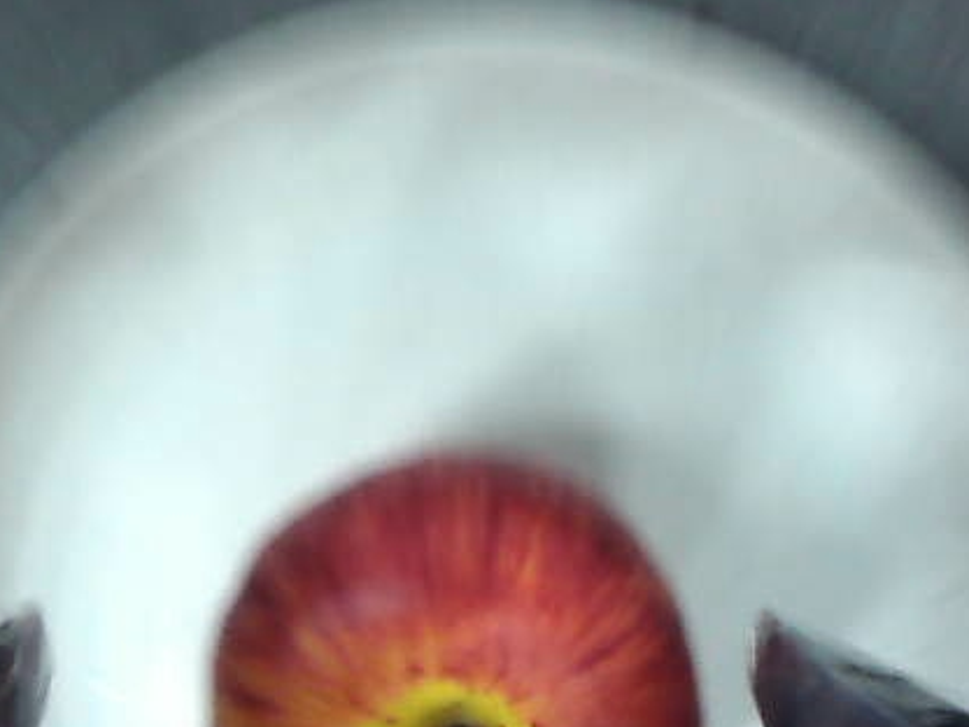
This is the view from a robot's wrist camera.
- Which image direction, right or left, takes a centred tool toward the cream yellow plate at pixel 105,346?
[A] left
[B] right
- [A] left
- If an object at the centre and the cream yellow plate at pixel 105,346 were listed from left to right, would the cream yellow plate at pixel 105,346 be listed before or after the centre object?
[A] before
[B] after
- [A] before
